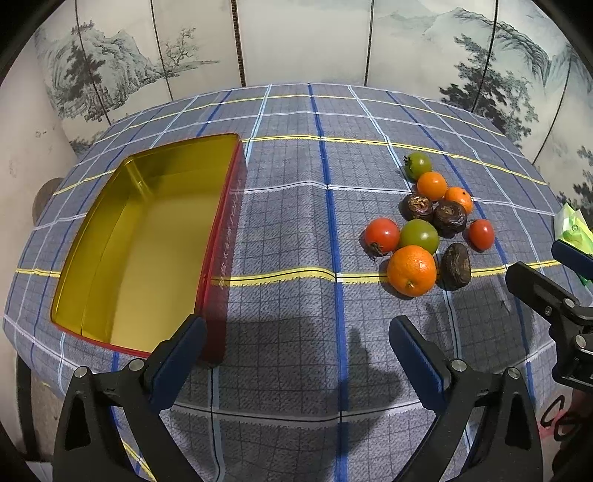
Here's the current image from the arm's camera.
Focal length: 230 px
[INFO] sensor-to-spot at pixel x=162, y=186 distance (mm): 257
[INFO] camera-to-spot at pixel x=270, y=360 distance (mm): 147
[INFO] estimated depth of the spot at pixel x=159, y=234 (mm): 214
[INFO] the spot at pixel x=270, y=360 distance from the spot at pixel x=447, y=317 (mm): 151
[INFO] the spot at pixel x=447, y=317 range from camera (mm): 161
[INFO] farther from viewpoint the spot at pixel x=337, y=393 vs the spot at pixel x=165, y=185: spot at pixel x=165, y=185
[INFO] distance between the spot at pixel x=159, y=234 and the spot at pixel x=165, y=185 (mm): 86
[INFO] the spot at pixel x=245, y=91 z-depth (mm): 464
